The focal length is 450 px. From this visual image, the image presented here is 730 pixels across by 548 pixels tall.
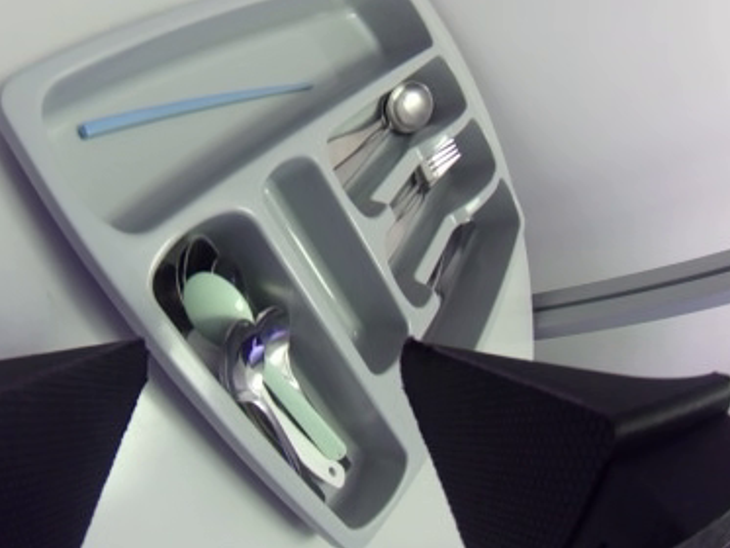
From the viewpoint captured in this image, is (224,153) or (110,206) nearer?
(110,206)

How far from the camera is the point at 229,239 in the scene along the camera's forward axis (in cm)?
19.4

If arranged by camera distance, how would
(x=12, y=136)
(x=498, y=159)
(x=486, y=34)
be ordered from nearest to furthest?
(x=12, y=136)
(x=498, y=159)
(x=486, y=34)

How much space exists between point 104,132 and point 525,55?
630 mm

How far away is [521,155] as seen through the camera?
72.1 centimetres

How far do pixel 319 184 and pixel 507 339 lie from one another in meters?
0.363

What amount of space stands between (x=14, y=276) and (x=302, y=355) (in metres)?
0.143

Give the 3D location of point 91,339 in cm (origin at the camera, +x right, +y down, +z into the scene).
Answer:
(-11.1, 3.0, 15.7)

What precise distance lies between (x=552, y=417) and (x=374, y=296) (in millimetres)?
198

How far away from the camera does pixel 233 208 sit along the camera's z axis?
179 millimetres

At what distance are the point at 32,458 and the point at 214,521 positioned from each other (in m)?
0.171

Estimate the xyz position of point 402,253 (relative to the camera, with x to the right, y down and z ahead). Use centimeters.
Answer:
(2.8, -1.5, 33.8)

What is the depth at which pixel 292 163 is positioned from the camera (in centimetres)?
21.4

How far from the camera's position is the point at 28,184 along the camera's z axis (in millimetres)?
142

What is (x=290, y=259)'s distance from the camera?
0.199 metres

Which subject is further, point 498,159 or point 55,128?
point 498,159

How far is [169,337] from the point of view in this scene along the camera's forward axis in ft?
0.506

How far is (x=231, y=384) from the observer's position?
0.179 metres

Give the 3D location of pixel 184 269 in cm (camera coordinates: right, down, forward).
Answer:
(-7.5, -0.1, 17.6)

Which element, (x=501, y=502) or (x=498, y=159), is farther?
(x=498, y=159)

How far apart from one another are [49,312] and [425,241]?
0.880ft

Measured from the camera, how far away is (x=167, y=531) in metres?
0.166

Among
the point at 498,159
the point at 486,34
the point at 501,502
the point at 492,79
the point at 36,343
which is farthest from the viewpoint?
the point at 492,79
